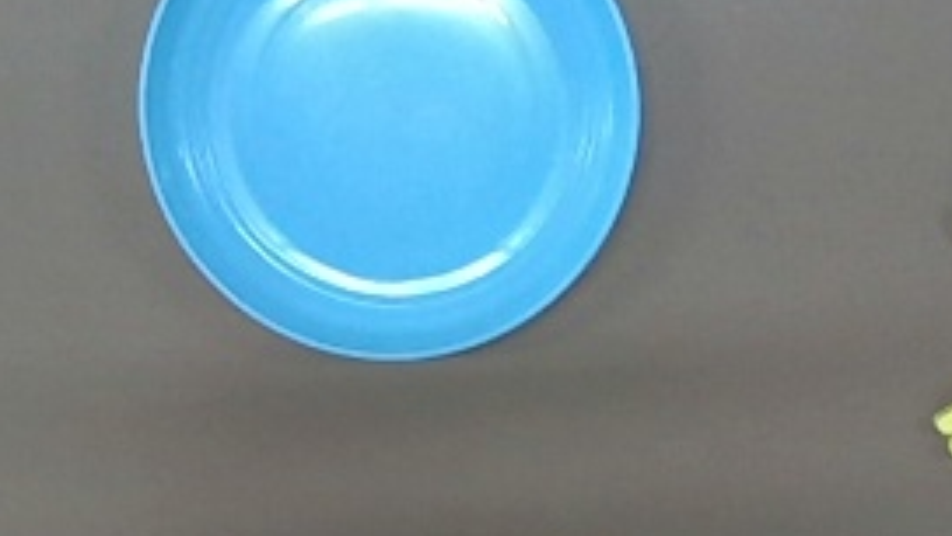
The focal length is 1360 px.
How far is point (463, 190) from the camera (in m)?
0.560
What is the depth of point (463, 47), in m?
0.549
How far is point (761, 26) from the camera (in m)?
0.551
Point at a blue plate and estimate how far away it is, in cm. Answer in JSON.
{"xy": [390, 96], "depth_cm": 55.3}
